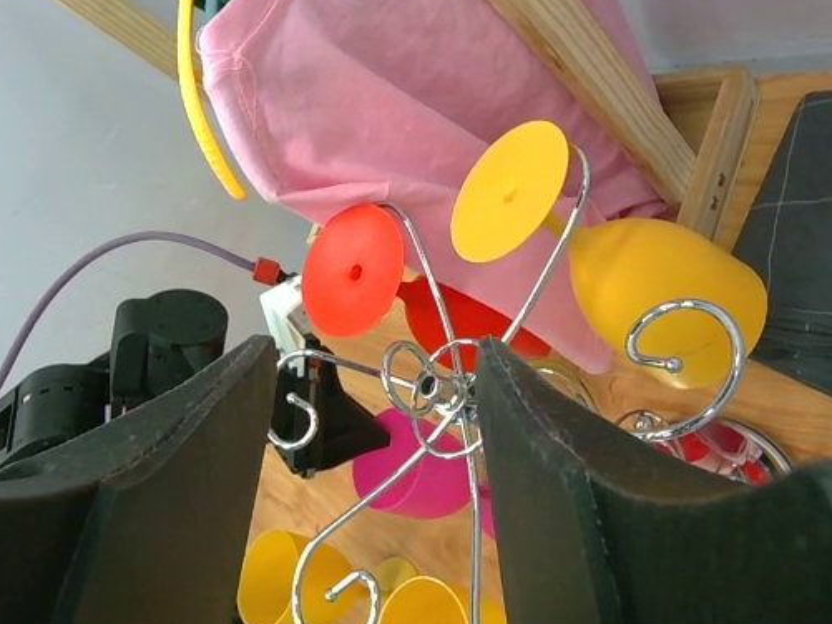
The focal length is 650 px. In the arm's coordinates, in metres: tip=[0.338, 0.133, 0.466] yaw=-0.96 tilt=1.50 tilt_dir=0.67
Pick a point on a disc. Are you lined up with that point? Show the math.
Disc: pixel (508, 195)
Spot straight below the gripper: (819, 584)
Gap right in the image ≈ -0.020 m
Gap up in the image ≈ 0.136 m
Image right, in the arm's axes = (cos(yaw), sin(yaw)) = (cos(-0.96), sin(-0.96)) = (0.574, -0.819)
Image up, in the arm's axes = (-sin(yaw), cos(yaw)) = (0.819, 0.574)
Move = gap right × image right + gap up × image up = -0.020 × (0.574, -0.819) + 0.136 × (0.819, 0.574) = (0.100, 0.094) m
Target = tip + move = (0.338, 0.133) + (0.100, 0.094) = (0.438, 0.227) m
Length of the move = √(0.100² + 0.094²) = 0.137 m
Lined up (within 0.02 m)? 0.137 ≥ 0.02, so no
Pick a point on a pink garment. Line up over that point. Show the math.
Pink garment: pixel (364, 73)
Spot straight below the gripper: (819, 584)
Gap right in the image ≈ -0.075 m
Gap up in the image ≈ 0.226 m
Image right, in the arm's axes = (cos(yaw), sin(yaw)) = (cos(-0.96), sin(-0.96)) = (0.574, -0.819)
Image up, in the arm's axes = (-sin(yaw), cos(yaw)) = (0.819, 0.574)
Move = gap right × image right + gap up × image up = -0.075 × (0.574, -0.819) + 0.226 × (0.819, 0.574) = (0.142, 0.191) m
Target = tip + move = (0.338, 0.133) + (0.142, 0.191) = (0.480, 0.324) m
Length of the move = √(0.142² + 0.191²) = 0.238 m
Lined up to begin with (within 0.02 m)? 0.238 ≥ 0.02, so no
